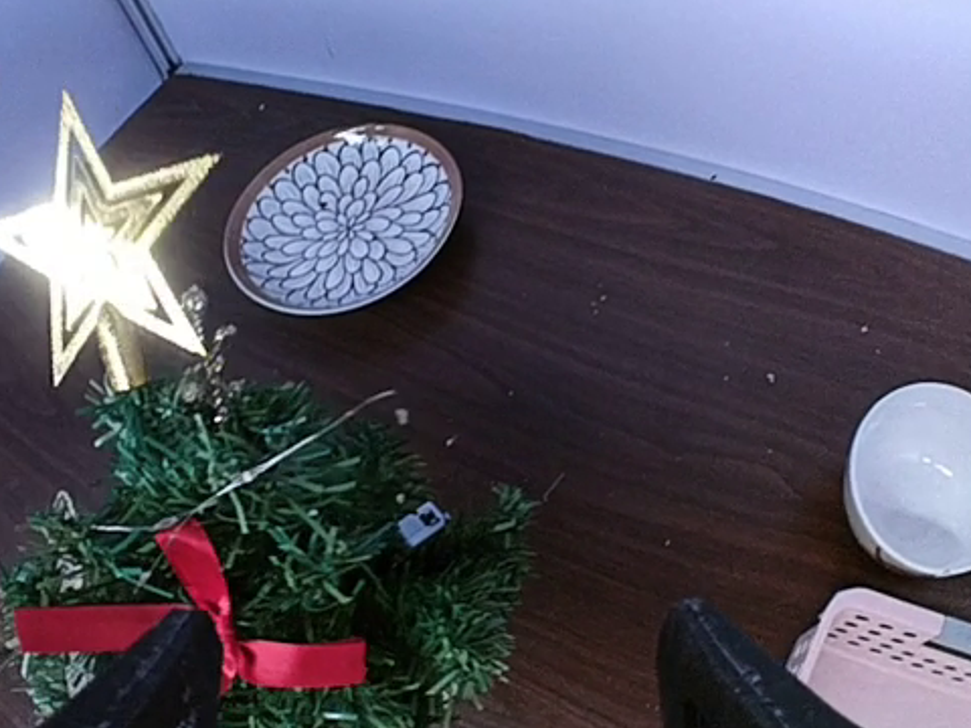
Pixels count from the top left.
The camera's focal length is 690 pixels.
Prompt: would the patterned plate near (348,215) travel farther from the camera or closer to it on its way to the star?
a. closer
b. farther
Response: a

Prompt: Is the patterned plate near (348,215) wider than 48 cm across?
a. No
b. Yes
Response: a

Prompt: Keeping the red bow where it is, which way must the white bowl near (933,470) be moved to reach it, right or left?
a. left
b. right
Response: a

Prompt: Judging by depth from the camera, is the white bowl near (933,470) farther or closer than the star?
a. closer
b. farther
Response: b

